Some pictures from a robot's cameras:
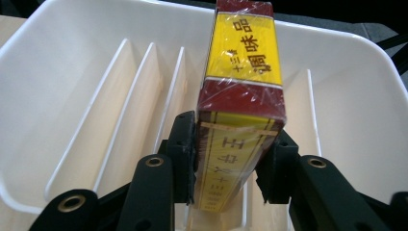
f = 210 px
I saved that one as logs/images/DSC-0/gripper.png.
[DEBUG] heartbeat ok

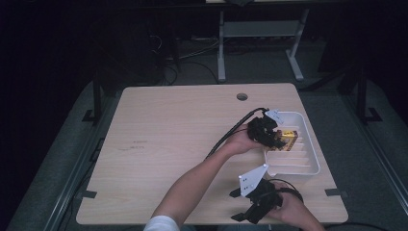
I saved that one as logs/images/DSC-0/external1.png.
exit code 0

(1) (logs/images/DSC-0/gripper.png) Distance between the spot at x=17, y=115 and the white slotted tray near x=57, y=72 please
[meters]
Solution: 0.042m
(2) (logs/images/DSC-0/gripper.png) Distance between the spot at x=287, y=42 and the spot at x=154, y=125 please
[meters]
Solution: 0.132m
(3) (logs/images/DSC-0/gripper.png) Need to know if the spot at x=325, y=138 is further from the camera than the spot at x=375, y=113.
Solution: yes
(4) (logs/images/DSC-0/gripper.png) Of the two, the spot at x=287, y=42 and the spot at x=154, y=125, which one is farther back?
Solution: the spot at x=154, y=125
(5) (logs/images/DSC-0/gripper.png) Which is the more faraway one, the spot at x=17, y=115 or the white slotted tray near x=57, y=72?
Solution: the white slotted tray near x=57, y=72
